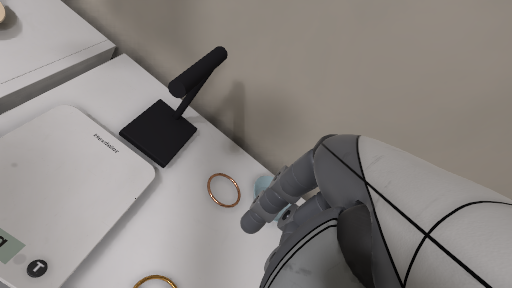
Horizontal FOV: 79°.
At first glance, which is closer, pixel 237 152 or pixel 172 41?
pixel 172 41

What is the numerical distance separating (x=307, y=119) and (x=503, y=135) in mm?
319

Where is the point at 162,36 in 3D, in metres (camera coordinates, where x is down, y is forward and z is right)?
(-0.203, 0.593, -0.177)

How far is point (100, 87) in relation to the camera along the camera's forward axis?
0.530 metres

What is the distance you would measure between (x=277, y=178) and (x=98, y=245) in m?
0.311

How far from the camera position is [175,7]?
55.4 centimetres

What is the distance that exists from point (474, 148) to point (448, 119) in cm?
7.3

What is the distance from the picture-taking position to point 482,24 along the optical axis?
438 millimetres

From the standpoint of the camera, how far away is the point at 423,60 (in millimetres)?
484

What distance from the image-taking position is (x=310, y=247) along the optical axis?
84mm

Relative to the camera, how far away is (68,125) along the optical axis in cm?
43.6

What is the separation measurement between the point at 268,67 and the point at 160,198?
291 mm

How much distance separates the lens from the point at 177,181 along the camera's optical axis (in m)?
0.513

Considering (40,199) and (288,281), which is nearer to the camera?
(288,281)

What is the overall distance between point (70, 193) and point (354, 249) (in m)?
0.399

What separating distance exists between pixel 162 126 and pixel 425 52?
441 millimetres

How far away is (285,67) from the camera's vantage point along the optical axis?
555 mm

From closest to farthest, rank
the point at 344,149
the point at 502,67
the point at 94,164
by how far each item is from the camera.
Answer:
the point at 344,149 < the point at 94,164 < the point at 502,67

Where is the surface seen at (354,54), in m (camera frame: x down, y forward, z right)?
(-0.145, 0.509, 0.160)

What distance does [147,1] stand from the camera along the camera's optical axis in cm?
56.4

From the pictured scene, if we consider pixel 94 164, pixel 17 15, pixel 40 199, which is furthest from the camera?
pixel 17 15

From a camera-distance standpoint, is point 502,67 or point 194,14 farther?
point 194,14

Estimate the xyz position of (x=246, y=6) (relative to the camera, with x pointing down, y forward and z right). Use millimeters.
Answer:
(-227, 518, -16)
